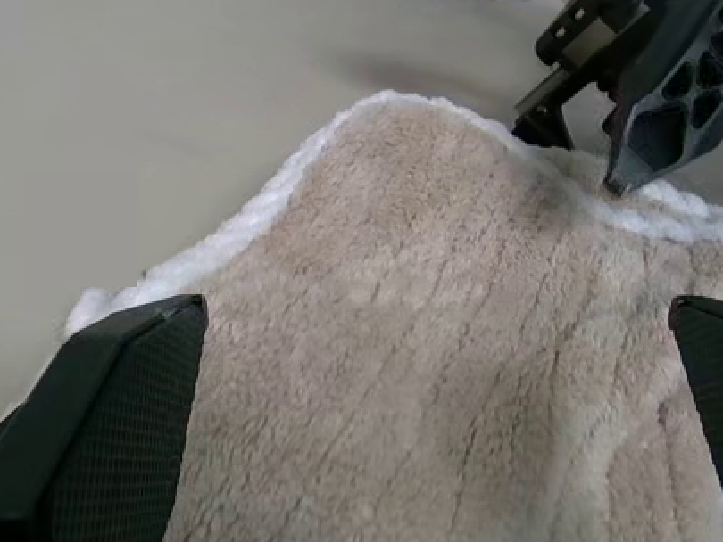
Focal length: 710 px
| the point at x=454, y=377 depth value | 0.144 m |
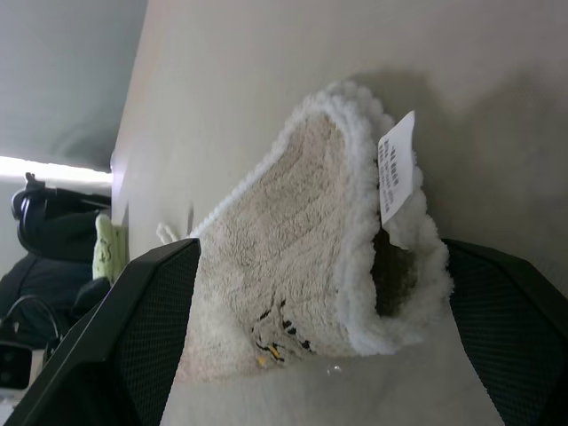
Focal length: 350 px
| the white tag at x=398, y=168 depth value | 0.085 m |
